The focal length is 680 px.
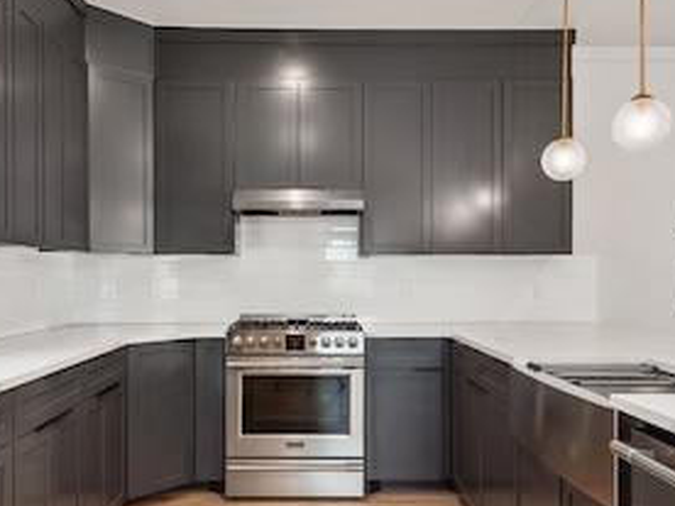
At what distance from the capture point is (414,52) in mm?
4096

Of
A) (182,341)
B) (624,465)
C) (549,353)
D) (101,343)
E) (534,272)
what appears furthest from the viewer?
(534,272)

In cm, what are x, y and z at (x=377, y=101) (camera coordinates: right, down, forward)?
(23, -88, 408)

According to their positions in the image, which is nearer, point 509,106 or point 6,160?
point 6,160

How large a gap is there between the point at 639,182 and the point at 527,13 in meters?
1.37

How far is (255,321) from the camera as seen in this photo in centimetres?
379

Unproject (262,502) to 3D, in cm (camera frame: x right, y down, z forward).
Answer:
(-41, 135, 358)

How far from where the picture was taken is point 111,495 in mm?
3161

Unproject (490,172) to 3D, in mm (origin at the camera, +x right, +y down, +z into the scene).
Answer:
(904, -470, 4119)

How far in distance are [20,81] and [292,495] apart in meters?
2.42

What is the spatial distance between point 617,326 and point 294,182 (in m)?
2.14

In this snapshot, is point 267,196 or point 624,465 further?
point 267,196

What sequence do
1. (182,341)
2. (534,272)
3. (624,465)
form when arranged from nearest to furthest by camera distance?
(624,465)
(182,341)
(534,272)

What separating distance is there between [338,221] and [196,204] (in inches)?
35.1

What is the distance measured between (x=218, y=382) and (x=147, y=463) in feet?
1.84

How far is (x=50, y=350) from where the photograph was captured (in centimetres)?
275

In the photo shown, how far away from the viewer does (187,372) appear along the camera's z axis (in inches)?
145

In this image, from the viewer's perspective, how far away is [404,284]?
4.33 m

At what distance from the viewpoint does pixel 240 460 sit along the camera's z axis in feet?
11.9

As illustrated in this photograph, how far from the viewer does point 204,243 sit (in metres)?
4.02

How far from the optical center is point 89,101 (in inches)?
146

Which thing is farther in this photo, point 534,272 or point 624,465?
point 534,272

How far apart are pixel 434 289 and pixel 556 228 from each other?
82 cm
